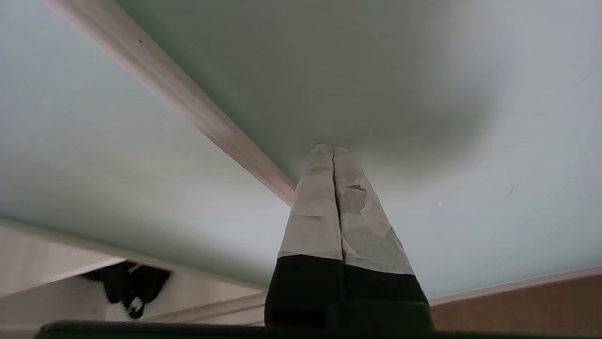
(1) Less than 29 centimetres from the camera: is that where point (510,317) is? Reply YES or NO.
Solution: NO
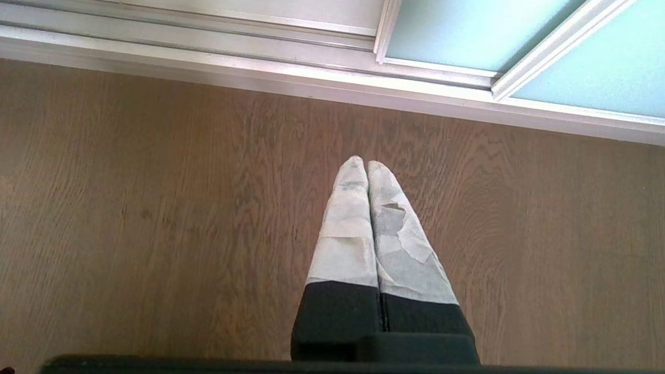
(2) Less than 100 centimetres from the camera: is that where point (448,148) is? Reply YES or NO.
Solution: YES
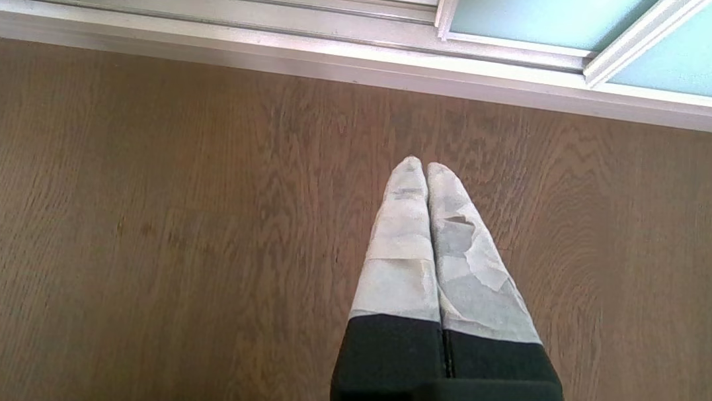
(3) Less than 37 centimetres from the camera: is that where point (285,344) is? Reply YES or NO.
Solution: NO
